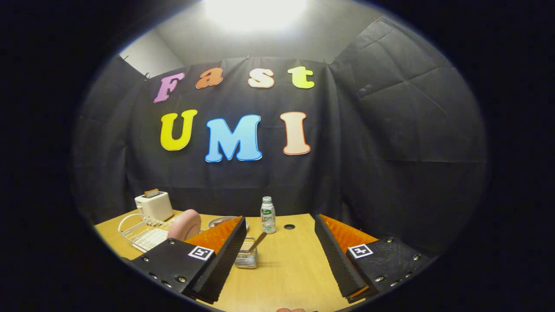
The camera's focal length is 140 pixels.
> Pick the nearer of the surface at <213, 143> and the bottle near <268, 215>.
The bottle near <268, 215> is closest.
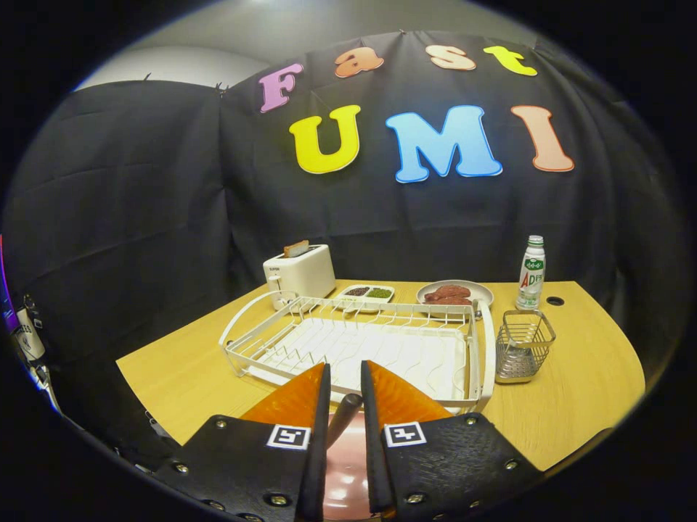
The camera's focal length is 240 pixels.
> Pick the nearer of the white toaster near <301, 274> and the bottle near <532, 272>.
The bottle is closest.
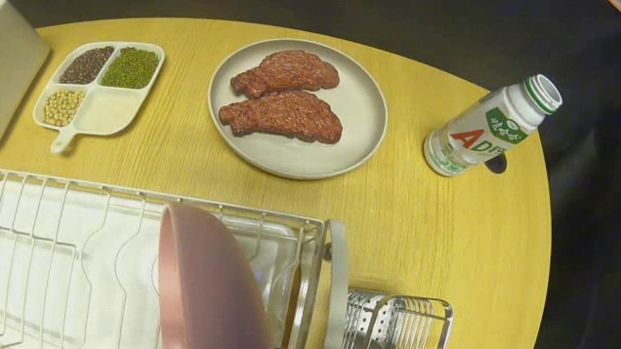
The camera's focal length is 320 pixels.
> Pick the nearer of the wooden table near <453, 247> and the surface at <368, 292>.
The surface at <368, 292> is closest.
